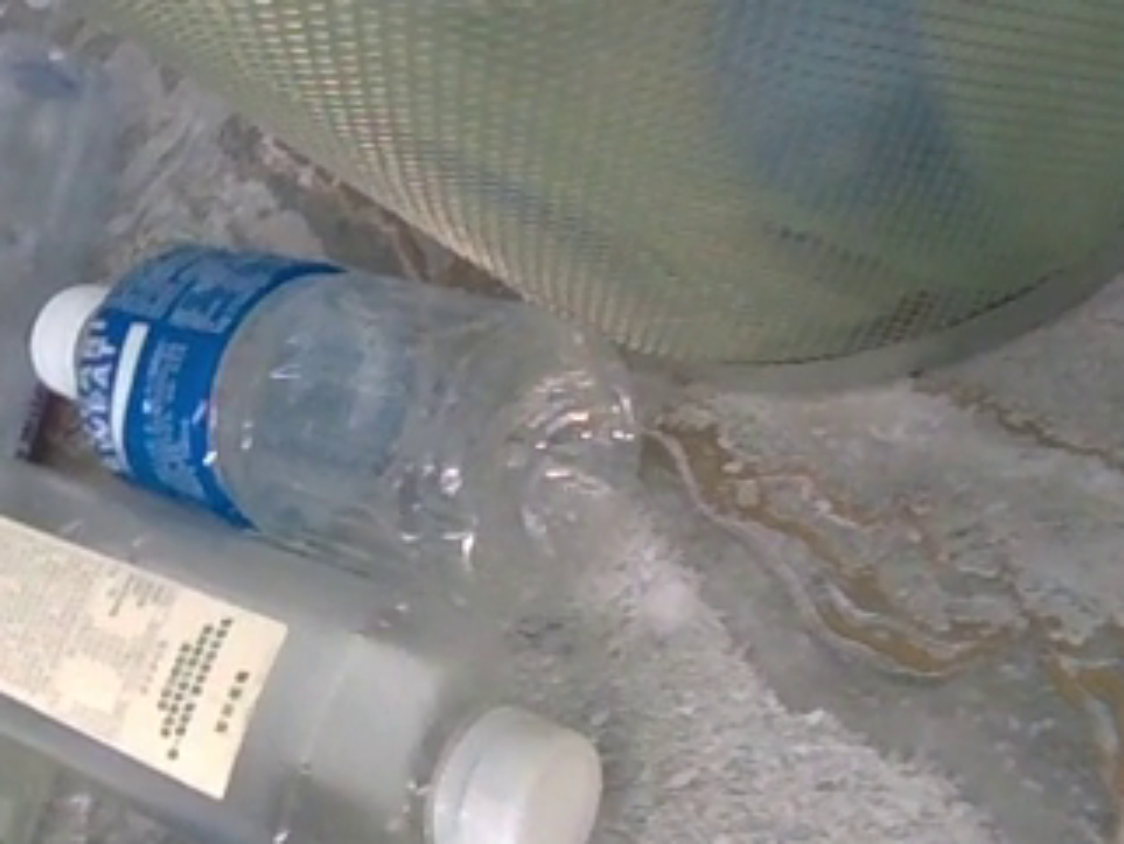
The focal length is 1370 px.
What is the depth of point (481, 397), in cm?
26.4
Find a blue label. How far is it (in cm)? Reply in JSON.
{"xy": [152, 351], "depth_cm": 29.9}
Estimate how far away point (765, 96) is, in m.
0.193
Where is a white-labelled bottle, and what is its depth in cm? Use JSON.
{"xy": [292, 705], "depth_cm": 25.0}
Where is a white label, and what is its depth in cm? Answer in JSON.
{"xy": [120, 653], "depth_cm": 27.2}
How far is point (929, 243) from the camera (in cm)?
23.7
